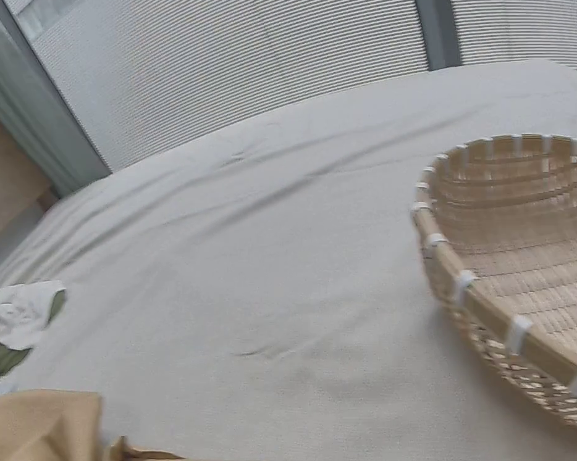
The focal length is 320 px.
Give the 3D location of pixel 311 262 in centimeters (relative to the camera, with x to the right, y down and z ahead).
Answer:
(2.4, 3.3, 33.6)

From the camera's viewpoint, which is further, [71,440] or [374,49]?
[374,49]

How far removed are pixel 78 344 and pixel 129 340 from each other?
102 mm

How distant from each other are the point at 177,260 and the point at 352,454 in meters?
0.342

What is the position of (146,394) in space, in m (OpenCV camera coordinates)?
(-0.132, 0.146, 0.249)

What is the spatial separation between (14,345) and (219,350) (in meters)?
0.406

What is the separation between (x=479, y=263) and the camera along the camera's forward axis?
0.850 feet

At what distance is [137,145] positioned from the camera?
1267 millimetres

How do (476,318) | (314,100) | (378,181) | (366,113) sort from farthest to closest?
1. (314,100)
2. (366,113)
3. (378,181)
4. (476,318)

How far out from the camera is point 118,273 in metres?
0.462

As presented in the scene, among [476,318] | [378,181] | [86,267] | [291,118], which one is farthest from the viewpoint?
[291,118]

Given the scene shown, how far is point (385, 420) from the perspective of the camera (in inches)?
6.91

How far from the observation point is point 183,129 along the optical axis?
1242 millimetres

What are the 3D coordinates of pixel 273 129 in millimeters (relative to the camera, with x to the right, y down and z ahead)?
(-35, -261, 841)

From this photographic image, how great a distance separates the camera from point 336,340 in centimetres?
24.3

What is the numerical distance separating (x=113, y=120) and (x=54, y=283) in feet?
3.103

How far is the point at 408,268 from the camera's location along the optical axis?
28.8 centimetres

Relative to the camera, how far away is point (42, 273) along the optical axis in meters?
0.600

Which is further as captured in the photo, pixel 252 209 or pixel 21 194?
pixel 21 194

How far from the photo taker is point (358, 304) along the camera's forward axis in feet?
0.881

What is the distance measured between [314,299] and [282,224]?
149 millimetres

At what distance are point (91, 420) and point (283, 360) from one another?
6.10 inches

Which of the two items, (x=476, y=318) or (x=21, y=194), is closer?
(x=476, y=318)
